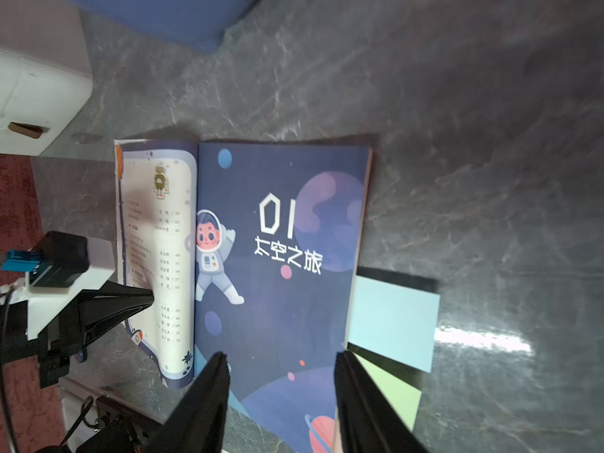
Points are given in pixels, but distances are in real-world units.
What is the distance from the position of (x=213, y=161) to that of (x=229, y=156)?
0.078ft

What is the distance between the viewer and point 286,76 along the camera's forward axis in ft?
0.70

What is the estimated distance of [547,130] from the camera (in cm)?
15.3

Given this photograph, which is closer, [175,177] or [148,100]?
[175,177]

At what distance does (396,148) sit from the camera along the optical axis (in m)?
0.19

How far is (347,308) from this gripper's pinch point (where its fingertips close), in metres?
0.12

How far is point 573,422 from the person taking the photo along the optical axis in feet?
0.53

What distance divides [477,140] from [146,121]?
1.120 feet

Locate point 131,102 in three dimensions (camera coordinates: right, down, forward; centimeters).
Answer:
(-22.5, -15.1, 31.1)

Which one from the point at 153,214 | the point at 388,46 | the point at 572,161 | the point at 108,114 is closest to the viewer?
the point at 572,161

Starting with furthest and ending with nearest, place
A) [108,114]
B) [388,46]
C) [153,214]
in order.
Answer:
[108,114] → [153,214] → [388,46]

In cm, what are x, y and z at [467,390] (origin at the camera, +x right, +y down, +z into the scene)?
(11.0, 10.3, 18.3)

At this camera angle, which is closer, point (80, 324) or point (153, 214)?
point (80, 324)

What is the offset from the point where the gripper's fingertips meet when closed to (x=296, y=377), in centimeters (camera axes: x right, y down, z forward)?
(0.2, 8.2, 14.5)

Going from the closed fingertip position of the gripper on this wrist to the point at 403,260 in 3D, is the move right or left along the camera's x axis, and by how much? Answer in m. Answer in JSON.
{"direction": "right", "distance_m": 0.081}

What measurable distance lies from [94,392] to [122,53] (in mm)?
543

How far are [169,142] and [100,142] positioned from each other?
193mm

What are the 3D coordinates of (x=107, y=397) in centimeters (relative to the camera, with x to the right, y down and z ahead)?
(-34.9, 28.4, 42.6)

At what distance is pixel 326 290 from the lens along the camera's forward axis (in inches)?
8.53

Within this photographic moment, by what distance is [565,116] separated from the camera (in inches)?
5.87

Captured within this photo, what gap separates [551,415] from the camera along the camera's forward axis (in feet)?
0.55

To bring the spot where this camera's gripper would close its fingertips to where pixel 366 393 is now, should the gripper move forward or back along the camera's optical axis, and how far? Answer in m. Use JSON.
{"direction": "back", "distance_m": 0.018}

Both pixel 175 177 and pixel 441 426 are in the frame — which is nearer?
pixel 441 426

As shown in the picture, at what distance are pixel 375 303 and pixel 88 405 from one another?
53.8 cm

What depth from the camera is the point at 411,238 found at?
0.19m

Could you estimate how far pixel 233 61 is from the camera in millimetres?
235

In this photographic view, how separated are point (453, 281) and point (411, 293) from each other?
1.08 inches
